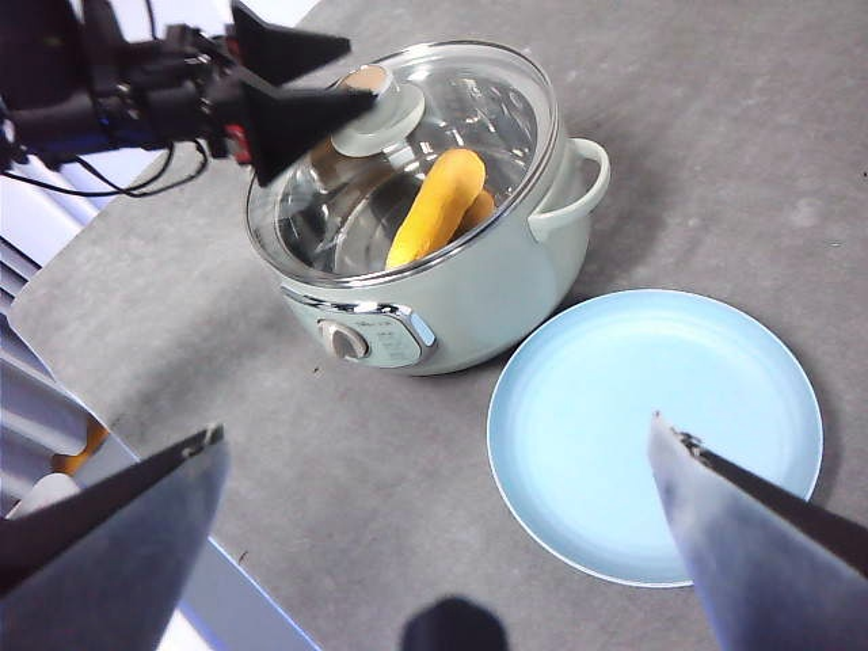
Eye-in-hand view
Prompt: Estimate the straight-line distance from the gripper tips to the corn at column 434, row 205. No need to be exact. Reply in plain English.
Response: Straight-line range from the fingertips to the corn at column 434, row 205: 0.36 m.

